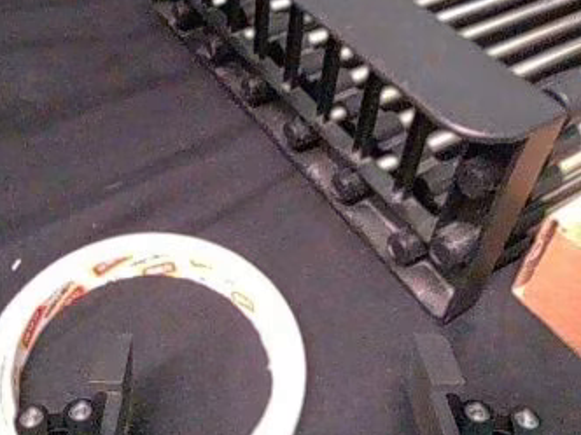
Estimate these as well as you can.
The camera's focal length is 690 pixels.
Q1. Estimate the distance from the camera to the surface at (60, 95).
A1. 29.6 centimetres

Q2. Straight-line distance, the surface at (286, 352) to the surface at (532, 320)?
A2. 8.5 centimetres

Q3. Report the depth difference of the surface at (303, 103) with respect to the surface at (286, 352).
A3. 6.0 centimetres

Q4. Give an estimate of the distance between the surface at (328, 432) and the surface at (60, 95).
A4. 18.5 centimetres

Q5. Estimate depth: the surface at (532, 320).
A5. 23.5 centimetres

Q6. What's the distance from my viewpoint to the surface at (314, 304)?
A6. 23.4 centimetres

